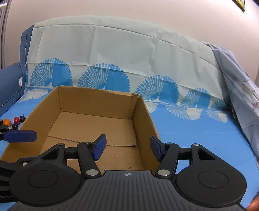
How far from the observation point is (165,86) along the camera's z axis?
0.647m

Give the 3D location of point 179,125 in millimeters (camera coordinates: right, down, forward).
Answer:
(228, 73, 503)

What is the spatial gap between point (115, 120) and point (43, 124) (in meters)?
0.242

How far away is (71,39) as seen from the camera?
0.493 meters

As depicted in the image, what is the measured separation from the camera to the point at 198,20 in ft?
2.017

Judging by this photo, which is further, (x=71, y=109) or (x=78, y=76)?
(x=78, y=76)

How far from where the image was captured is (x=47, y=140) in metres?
0.280

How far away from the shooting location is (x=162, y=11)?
0.587m

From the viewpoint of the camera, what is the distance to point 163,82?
638 mm

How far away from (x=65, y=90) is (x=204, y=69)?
78.0cm

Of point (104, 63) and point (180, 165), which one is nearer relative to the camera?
point (180, 165)

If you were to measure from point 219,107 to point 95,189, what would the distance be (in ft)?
3.334

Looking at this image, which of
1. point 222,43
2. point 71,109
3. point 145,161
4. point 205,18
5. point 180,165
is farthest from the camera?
point 222,43

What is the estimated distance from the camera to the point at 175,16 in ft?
1.977

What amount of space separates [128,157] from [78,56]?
0.518 meters

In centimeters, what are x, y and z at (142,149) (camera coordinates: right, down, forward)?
(3.8, 10.3, 30.1)

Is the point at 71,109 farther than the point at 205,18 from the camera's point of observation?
No

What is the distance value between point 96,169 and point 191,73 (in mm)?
749

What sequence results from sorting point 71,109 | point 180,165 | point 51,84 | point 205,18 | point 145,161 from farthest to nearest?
point 205,18
point 51,84
point 71,109
point 180,165
point 145,161

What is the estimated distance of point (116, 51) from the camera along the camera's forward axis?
555 millimetres

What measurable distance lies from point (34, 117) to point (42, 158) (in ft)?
0.753

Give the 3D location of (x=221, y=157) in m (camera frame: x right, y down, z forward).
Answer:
(0.376, 0.192, 0.352)

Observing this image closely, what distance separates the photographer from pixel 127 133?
1.231 feet
